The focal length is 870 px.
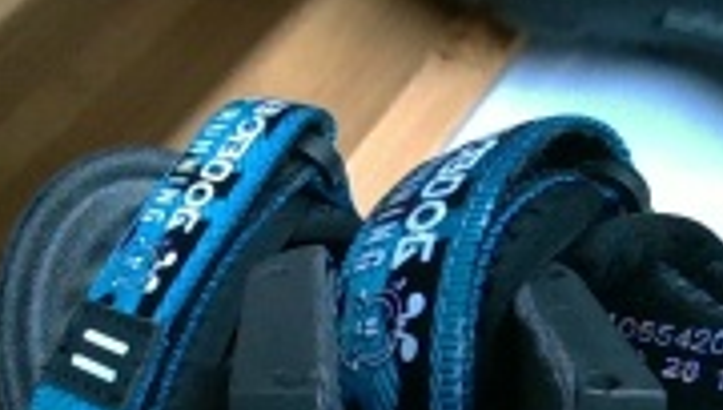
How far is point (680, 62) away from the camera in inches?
10.78

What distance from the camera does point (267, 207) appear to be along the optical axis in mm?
123

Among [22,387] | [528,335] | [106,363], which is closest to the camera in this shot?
[528,335]

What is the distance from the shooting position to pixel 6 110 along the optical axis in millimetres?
282

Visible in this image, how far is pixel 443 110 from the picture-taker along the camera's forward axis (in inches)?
10.23

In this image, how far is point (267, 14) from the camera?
30.0cm

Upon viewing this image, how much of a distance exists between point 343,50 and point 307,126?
15.9cm

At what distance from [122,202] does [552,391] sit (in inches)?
4.42

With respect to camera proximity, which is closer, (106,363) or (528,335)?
(528,335)

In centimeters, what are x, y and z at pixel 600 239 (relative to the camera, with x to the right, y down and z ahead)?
(3.0, 0.4, 11.1)

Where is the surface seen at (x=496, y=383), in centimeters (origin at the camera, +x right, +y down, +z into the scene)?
(1.4, 1.9, 9.0)

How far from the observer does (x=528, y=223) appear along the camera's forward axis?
9.9 cm

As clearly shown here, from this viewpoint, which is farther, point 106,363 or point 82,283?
point 82,283

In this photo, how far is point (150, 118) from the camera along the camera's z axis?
0.274 meters

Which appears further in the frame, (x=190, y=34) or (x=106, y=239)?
(x=190, y=34)

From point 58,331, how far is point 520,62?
17.7cm

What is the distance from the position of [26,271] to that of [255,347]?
9.3 cm

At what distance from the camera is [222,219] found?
0.385ft

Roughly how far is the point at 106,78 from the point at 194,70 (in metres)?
0.030

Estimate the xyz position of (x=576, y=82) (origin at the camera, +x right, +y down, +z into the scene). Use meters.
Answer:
(0.065, -0.037, 0.272)

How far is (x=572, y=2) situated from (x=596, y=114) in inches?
1.50

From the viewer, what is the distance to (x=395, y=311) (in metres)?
0.091

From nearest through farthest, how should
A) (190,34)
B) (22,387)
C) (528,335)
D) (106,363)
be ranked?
1. (528,335)
2. (106,363)
3. (22,387)
4. (190,34)
